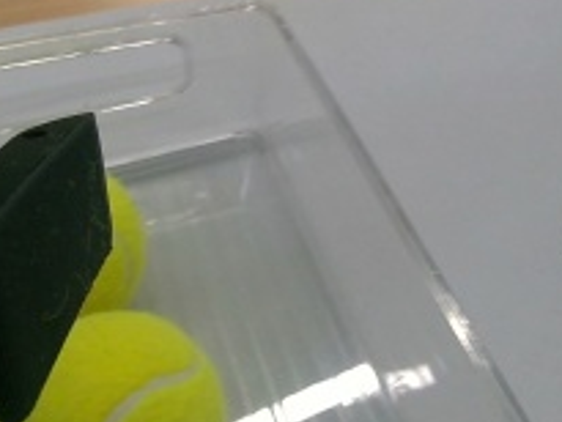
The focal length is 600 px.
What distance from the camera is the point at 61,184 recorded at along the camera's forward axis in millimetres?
86

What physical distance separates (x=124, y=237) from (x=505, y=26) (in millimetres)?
277

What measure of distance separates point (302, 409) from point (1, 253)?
0.168 metres

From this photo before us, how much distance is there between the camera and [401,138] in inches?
11.93

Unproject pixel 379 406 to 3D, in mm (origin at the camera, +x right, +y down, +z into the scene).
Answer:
(37, 73, 222)

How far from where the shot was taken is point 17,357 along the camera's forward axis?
7.6 centimetres

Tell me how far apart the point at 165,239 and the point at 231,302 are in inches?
1.66

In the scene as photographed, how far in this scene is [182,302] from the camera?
243 millimetres

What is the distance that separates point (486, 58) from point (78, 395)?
0.292m

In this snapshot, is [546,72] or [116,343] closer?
[116,343]

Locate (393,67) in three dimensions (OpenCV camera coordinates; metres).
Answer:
(0.064, -0.082, 0.334)

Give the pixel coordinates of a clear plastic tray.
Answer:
(382, 212)

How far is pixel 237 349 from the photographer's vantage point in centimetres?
23.2

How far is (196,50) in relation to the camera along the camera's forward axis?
26.1cm

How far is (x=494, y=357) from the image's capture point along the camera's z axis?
0.778 feet

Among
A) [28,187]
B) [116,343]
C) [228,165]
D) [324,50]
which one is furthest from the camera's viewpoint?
[324,50]

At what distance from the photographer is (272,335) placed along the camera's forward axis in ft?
0.776

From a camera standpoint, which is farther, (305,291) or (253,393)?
(305,291)
